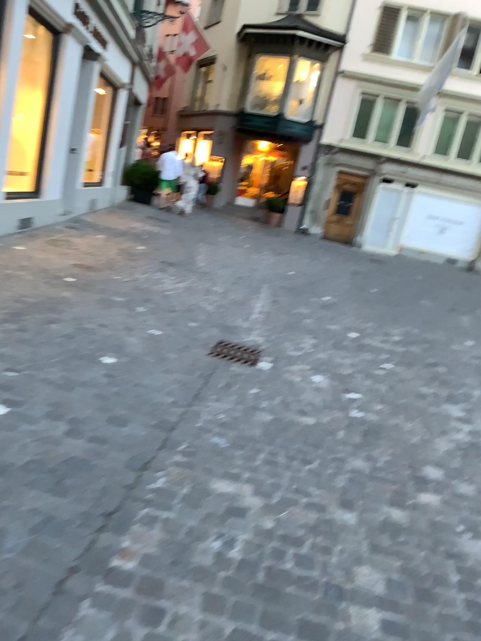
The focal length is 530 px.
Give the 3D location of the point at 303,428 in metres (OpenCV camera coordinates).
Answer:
(0.36, 0.65, 3.00)

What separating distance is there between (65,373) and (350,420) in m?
1.70

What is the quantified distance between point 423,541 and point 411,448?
87cm

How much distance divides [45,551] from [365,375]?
116 inches

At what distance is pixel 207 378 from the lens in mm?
3453

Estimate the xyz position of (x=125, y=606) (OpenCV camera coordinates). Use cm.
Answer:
(-34, 87, 157)

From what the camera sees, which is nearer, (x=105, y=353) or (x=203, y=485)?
(x=203, y=485)

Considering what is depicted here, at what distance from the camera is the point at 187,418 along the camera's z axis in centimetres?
285

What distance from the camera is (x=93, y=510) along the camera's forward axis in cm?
194

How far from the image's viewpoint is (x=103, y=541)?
1807 millimetres

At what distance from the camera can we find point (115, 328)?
3939 millimetres

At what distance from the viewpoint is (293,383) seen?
3701 mm

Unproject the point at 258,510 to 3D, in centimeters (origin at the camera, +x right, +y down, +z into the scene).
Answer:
(7, 80, 215)

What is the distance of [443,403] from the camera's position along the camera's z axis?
3730mm

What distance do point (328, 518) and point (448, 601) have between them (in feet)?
1.74

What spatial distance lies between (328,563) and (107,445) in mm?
1071

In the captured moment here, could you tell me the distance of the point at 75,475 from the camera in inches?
83.3

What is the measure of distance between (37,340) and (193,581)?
211cm

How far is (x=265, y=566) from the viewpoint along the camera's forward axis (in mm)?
1836
